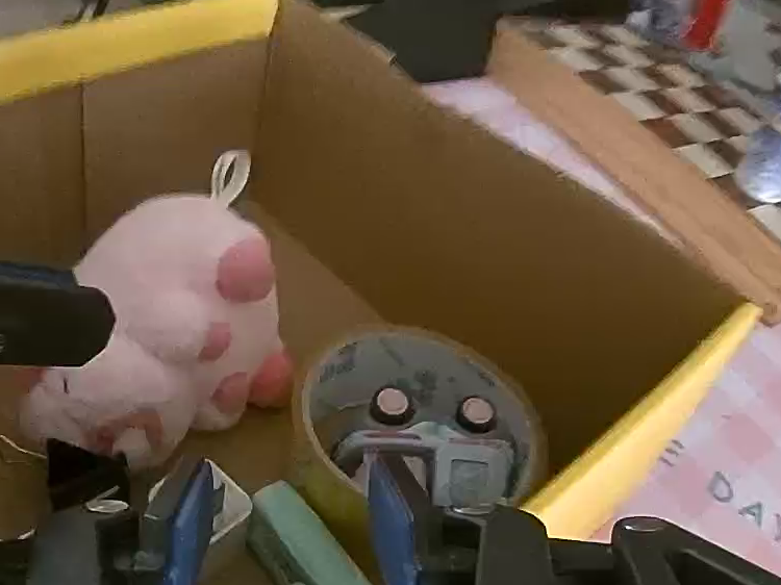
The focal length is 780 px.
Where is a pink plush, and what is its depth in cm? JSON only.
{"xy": [179, 306], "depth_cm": 24.8}
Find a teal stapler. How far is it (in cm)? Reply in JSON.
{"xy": [315, 561], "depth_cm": 23.9}
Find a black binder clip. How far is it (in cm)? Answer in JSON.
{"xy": [85, 467], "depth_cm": 22.9}
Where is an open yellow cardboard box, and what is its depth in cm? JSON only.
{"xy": [23, 67], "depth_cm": 26.9}
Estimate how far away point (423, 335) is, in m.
0.283
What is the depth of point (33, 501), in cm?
26.1
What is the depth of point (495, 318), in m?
0.287
